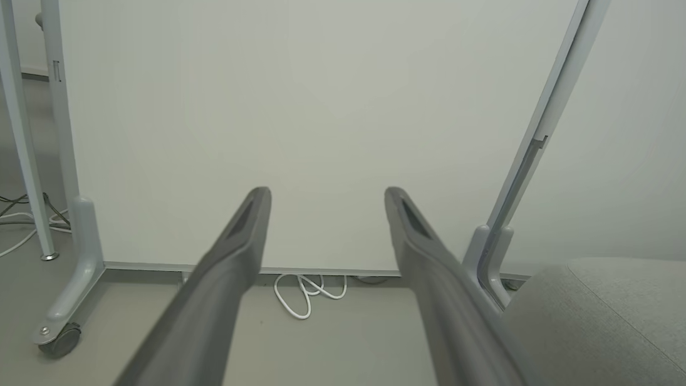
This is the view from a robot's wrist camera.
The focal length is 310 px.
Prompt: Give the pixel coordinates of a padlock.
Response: No padlock in this image.

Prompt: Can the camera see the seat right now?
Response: Yep.

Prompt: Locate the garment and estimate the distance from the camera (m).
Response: Garment not visible.

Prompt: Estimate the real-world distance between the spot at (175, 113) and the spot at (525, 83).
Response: 0.741 meters.

